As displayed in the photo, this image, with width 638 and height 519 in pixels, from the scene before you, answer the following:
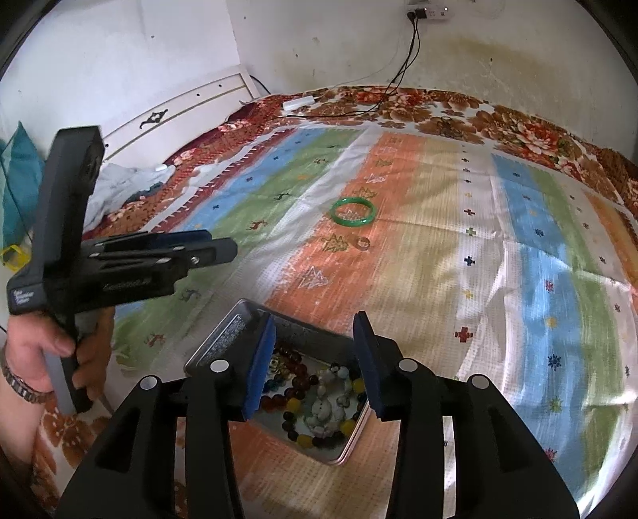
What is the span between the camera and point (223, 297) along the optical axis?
299 mm

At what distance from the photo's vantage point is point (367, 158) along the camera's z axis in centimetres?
52.4

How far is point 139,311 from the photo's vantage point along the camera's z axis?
294 millimetres

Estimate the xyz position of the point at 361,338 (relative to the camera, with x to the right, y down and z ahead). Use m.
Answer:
(0.019, 0.034, 0.103)

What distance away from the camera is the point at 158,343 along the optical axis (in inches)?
10.00

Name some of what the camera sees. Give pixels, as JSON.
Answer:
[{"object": "green bangle", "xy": [354, 210]}, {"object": "dark red bead bracelet", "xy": [297, 381]}, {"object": "metal tin", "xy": [223, 343]}, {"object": "small ring", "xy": [363, 242]}, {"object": "white bead bracelet", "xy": [329, 407]}]

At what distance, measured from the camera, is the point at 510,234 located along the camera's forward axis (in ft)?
0.98

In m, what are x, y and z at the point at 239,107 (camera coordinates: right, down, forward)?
(-0.400, -0.783, 1.025)

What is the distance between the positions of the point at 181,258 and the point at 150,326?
222 mm

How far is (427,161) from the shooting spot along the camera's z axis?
488mm

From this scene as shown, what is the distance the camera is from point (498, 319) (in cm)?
22.1

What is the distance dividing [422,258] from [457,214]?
0.13m

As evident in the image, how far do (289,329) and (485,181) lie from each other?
488 mm

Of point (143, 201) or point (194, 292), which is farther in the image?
point (143, 201)

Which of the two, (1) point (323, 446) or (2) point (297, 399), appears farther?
(2) point (297, 399)

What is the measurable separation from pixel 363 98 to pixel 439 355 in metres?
1.01

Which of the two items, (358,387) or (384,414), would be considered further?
(358,387)

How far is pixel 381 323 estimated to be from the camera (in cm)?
25.3
